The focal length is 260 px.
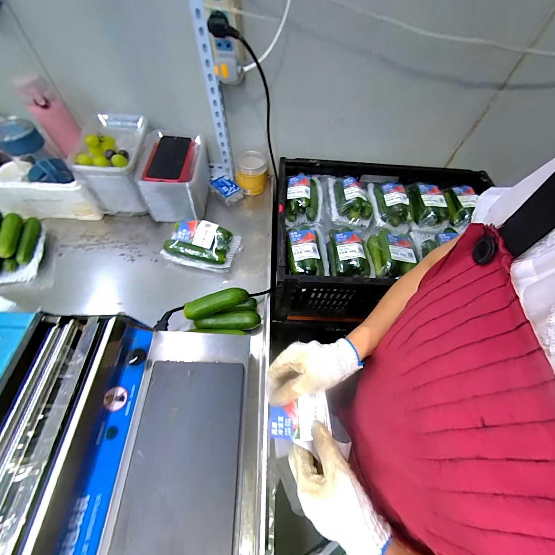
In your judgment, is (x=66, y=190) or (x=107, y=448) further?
(x=66, y=190)

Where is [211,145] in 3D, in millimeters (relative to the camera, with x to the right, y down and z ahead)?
(-181, -362, 705)

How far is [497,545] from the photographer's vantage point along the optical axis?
153mm

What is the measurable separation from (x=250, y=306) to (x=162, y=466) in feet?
0.927

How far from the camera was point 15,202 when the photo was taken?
1.961ft

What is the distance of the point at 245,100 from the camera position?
1.940 feet

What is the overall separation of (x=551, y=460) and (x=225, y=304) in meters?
0.422

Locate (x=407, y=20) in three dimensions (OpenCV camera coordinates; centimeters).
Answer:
(24.1, -47.7, 47.6)

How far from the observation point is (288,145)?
723 millimetres

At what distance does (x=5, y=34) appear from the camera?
514 millimetres

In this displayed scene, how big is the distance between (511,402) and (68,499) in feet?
1.330

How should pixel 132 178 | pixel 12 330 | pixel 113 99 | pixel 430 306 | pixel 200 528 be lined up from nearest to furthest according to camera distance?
1. pixel 430 306
2. pixel 200 528
3. pixel 12 330
4. pixel 132 178
5. pixel 113 99

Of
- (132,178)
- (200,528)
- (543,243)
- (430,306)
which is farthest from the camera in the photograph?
(132,178)

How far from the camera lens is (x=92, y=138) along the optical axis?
54.0 cm

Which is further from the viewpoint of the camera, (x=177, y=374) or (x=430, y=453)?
(x=177, y=374)

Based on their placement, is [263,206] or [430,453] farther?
[263,206]

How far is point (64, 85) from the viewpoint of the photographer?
0.604 meters

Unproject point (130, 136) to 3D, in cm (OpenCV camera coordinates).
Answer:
(-37.1, -35.5, 64.6)

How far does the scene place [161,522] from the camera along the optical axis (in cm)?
28.0

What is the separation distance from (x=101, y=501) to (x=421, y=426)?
0.346m

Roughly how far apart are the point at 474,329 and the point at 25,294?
0.763 metres

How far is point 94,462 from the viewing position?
11.50 inches

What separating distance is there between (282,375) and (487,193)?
1.098ft
